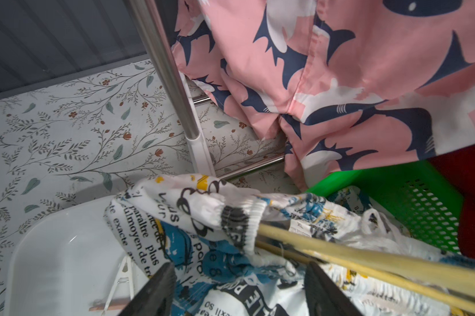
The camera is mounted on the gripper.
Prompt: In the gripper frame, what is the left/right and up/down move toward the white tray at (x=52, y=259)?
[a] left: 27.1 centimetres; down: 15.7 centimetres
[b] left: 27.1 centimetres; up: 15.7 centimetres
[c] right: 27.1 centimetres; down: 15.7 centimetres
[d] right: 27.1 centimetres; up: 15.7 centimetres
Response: a

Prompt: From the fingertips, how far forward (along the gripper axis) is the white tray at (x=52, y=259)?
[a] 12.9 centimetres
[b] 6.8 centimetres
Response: a

